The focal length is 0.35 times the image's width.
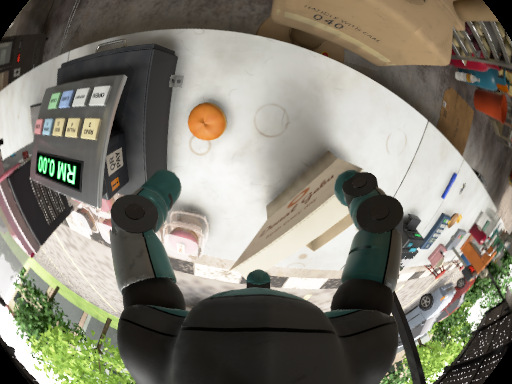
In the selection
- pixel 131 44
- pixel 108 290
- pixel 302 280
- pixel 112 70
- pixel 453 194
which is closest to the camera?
pixel 112 70

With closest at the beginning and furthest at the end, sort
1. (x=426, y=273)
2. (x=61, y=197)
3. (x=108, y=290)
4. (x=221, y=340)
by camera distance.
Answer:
(x=221, y=340) → (x=61, y=197) → (x=426, y=273) → (x=108, y=290)

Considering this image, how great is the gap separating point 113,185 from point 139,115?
5.70 inches

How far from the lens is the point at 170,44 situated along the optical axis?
27.7cm

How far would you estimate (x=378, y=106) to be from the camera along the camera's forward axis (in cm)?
34.6

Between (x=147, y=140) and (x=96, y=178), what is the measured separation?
0.13 m

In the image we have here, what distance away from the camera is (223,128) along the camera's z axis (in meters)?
0.36

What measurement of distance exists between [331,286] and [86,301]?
10.82m

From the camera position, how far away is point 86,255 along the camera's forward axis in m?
2.19

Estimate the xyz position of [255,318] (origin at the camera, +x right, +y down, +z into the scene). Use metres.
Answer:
(0.000, 0.021, 0.024)

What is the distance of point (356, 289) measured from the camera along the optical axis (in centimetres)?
4.8

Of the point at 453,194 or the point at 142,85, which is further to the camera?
the point at 453,194

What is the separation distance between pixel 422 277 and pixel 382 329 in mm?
5316

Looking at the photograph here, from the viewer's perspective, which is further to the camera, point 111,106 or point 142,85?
point 142,85

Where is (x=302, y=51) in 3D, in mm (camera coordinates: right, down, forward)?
(101, -304, 295)

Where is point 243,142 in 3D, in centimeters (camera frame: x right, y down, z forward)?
(-2.9, -11.7, 41.1)

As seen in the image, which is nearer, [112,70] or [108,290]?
[112,70]

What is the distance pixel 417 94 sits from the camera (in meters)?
0.91

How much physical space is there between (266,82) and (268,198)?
11.75 inches

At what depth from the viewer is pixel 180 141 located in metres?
0.41

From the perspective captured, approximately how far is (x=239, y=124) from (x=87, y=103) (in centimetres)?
32.4

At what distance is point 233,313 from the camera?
0.084ft

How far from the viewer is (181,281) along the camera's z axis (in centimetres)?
222.5
